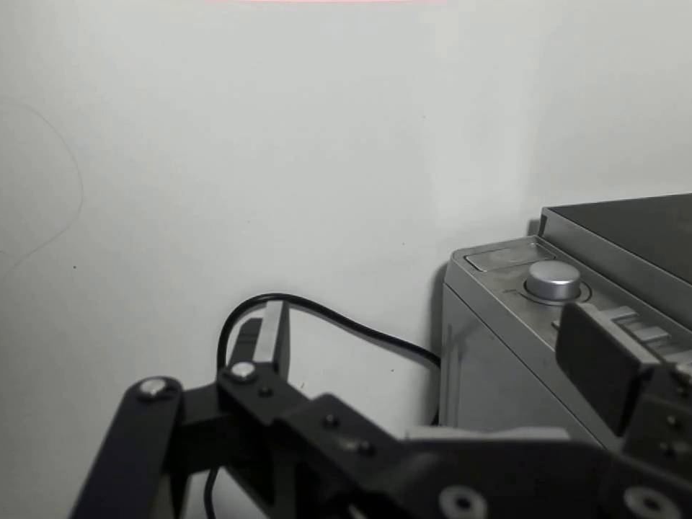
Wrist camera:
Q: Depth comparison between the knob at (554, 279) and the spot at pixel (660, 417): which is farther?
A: the knob at (554, 279)
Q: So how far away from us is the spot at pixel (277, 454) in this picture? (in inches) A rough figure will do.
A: 4 in
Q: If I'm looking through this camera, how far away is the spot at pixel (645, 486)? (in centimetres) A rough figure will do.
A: 7 cm
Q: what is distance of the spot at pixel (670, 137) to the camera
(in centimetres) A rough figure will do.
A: 41 cm
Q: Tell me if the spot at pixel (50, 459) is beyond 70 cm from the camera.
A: no
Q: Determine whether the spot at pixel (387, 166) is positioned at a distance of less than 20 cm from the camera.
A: no
